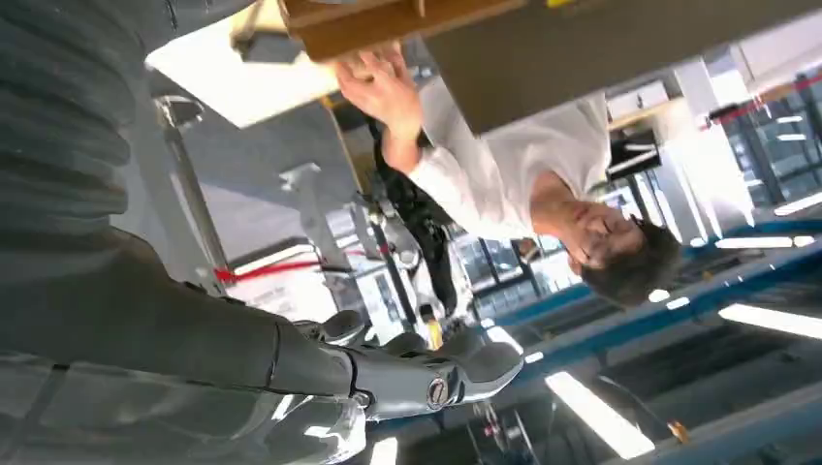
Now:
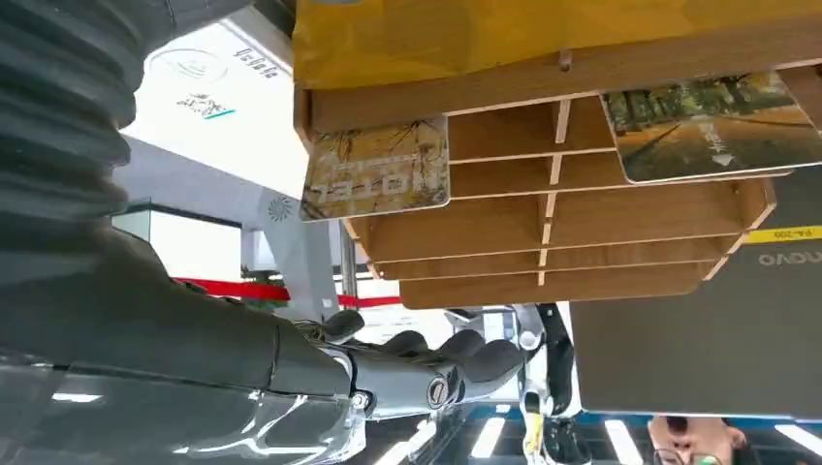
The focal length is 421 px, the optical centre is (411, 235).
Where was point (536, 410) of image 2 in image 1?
[432, 317]
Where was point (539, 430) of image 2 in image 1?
[438, 337]
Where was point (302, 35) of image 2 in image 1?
out of view
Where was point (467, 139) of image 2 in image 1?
out of view
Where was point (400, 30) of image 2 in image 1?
out of view
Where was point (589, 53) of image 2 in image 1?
out of view
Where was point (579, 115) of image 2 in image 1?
out of view
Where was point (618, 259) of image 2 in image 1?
out of view
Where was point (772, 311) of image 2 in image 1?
[578, 41]
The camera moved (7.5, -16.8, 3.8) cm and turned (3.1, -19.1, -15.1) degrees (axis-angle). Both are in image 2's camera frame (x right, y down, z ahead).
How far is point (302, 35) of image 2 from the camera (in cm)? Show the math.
Same point in image 1: out of view, so can't triangulate
Depth ≈ 17.3 cm
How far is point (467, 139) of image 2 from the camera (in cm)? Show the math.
Same point in image 1: out of view, so can't triangulate
Depth ≈ 18.0 cm
